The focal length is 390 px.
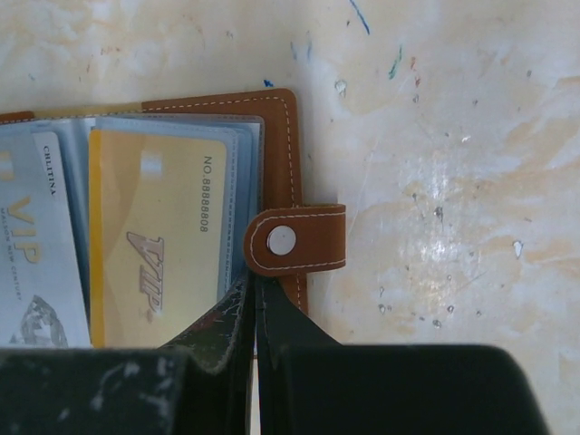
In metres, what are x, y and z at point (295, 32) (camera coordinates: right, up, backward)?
(0.002, 0.065, -0.137)

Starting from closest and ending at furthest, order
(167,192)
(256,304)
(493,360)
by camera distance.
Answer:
(493,360) → (256,304) → (167,192)

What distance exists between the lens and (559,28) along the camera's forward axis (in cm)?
12.9

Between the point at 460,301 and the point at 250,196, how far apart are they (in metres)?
0.09

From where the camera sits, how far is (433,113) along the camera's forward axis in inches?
5.41

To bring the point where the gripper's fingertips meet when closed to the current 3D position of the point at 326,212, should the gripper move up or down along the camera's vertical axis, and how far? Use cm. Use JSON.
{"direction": "up", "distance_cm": 2.3}

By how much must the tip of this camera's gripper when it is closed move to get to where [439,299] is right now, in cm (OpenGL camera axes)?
(6.8, -0.9, -0.1)

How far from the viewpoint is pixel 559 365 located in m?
0.15

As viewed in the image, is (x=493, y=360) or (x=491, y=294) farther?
(x=491, y=294)

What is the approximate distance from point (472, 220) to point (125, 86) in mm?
138

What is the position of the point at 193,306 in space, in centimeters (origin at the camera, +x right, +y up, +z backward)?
(-3.4, -3.1, -13.6)

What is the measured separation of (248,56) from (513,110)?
3.63 inches

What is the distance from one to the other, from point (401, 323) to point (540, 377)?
0.182ft

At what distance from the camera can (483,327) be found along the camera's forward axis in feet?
0.49

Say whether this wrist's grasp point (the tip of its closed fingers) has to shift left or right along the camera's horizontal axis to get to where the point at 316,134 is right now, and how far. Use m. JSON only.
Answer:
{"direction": "right", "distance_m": 0.022}

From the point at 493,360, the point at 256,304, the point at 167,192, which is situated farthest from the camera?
the point at 167,192

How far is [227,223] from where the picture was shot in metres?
0.13

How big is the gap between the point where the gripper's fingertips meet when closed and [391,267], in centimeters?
5.0

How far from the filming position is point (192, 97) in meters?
0.14

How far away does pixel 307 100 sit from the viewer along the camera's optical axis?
14.1 centimetres

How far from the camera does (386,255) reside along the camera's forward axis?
0.15 meters

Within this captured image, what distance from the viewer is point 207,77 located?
5.61 inches

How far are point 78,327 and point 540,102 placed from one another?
18.9 centimetres

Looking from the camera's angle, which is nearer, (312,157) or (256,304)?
(256,304)

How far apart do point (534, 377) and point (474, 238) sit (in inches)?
2.35

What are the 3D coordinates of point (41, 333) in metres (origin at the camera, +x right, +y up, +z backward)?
(-0.105, -0.049, -0.158)

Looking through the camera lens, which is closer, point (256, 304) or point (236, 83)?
point (256, 304)
